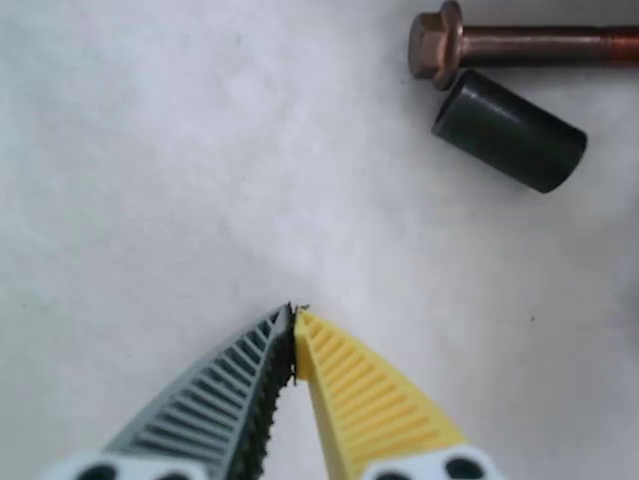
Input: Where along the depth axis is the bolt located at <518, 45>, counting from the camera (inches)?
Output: I'd estimate 4.6 in.
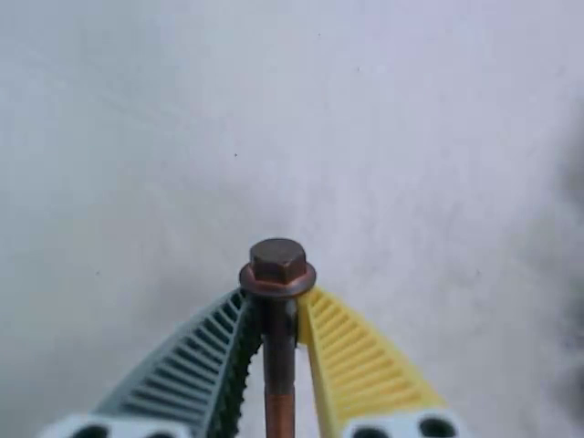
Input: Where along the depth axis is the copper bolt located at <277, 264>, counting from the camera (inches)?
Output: I'd estimate 4.5 in.
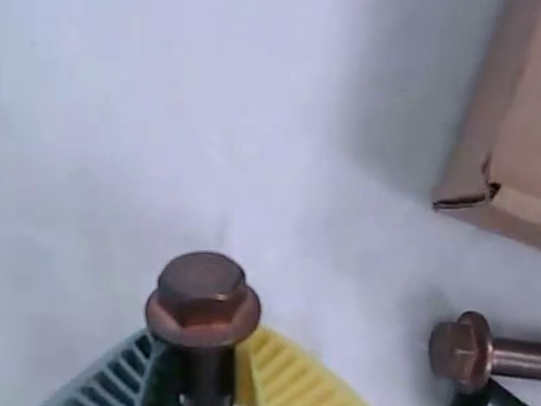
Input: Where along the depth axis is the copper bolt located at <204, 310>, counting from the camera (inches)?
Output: I'd estimate 4.3 in.
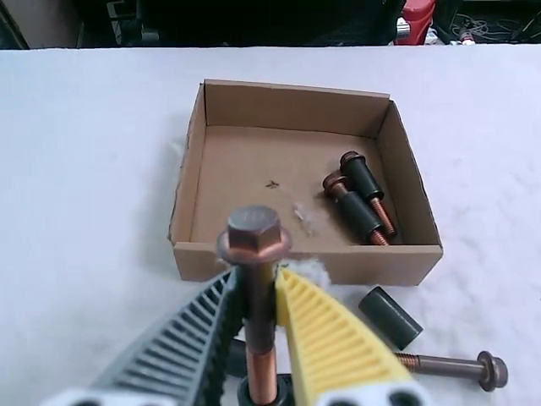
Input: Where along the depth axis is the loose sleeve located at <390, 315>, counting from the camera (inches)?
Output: I'd estimate 8.7 in.
